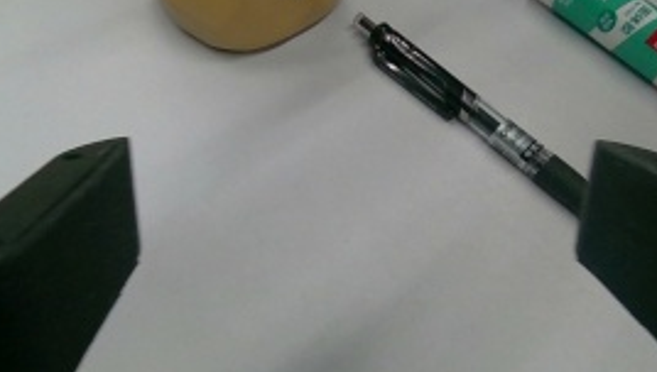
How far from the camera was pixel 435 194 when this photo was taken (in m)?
0.188

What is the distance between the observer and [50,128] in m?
0.181

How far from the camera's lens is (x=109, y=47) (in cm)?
20.4

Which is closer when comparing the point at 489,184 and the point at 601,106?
the point at 489,184

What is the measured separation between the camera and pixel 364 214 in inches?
7.10

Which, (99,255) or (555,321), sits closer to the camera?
(99,255)

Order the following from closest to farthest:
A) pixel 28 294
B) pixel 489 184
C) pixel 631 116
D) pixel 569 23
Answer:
pixel 28 294, pixel 489 184, pixel 631 116, pixel 569 23

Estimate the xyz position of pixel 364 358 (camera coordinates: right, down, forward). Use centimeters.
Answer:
(1.0, 4.9, 15.5)

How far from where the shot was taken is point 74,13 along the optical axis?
211 millimetres

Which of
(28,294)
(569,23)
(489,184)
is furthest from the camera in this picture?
(569,23)

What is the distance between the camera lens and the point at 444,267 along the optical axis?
0.174 meters

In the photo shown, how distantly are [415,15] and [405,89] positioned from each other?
4.7 cm

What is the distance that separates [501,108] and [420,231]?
71 mm

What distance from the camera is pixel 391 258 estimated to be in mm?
173

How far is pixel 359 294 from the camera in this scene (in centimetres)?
16.5

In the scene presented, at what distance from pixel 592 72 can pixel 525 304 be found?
123 mm

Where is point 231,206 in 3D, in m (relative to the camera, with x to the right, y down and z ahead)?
(-0.032, 0.007, 0.175)

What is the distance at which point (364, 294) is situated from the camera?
0.165m

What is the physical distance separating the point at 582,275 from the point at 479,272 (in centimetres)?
3.6

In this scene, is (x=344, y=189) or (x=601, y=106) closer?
(x=344, y=189)

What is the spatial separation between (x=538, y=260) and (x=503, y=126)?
0.166 feet

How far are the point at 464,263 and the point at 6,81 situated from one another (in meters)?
0.173

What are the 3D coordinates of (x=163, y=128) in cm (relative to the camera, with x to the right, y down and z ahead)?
(-5.9, -2.1, 18.7)
